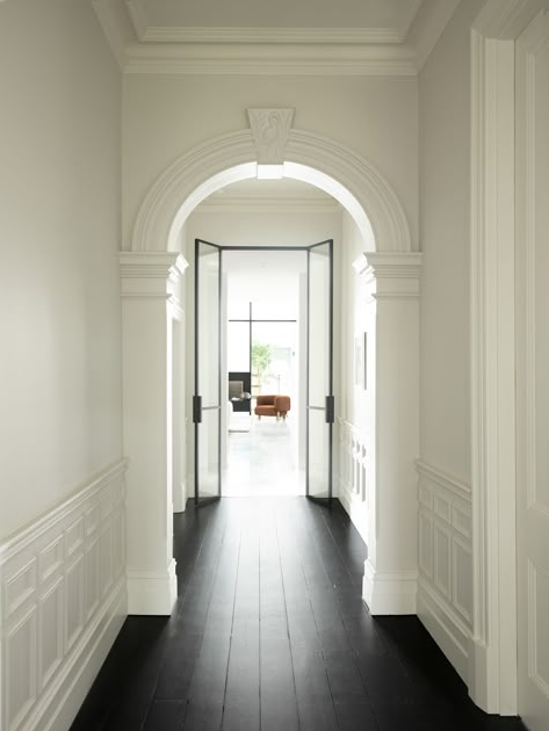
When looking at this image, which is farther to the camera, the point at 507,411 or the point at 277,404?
the point at 277,404

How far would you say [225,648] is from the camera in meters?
3.18

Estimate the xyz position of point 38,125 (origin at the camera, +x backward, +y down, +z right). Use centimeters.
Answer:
(-222, -90, -89)

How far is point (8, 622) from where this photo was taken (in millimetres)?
1919

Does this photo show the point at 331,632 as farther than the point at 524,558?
Yes

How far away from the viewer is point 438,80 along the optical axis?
3.32 m

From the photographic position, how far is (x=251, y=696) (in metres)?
2.70

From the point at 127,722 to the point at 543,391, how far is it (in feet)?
7.24

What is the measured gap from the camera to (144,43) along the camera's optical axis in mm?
3558

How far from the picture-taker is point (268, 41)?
3.55m

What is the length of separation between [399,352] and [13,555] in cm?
249

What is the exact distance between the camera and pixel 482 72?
2626 mm

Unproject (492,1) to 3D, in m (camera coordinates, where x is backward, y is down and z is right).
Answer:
(-2.46, -1.52, 0.91)

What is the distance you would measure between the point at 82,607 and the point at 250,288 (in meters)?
11.3

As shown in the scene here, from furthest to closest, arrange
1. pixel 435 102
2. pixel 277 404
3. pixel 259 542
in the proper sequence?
pixel 277 404, pixel 259 542, pixel 435 102

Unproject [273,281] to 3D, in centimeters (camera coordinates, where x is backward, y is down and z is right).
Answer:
(-1206, -172, -2)

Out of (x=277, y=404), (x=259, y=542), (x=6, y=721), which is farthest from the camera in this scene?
(x=277, y=404)

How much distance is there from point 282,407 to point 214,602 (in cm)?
1353

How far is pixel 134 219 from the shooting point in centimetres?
366

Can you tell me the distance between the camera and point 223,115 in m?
3.69

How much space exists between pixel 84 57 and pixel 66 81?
1.21ft

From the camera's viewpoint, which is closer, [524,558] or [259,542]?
[524,558]

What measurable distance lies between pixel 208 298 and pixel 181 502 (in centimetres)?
231
